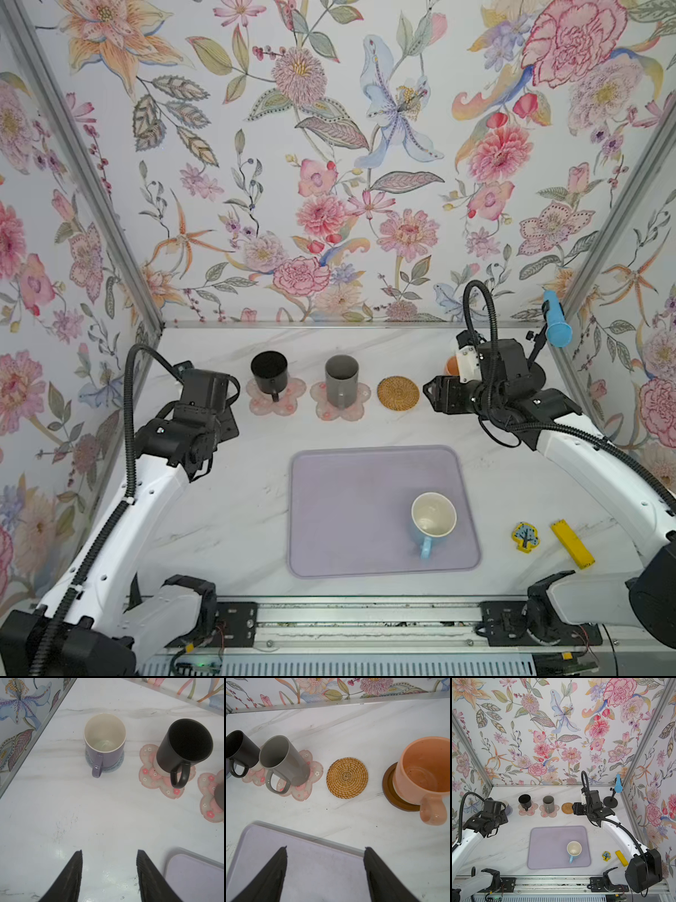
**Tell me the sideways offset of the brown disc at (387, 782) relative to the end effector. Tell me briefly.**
Estimate: 14.1 centimetres right.

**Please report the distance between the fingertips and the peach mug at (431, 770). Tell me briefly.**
The peach mug at (431, 770) is 27.5 centimetres away.

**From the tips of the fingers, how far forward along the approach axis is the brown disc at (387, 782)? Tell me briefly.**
Still 19.6 centimetres.

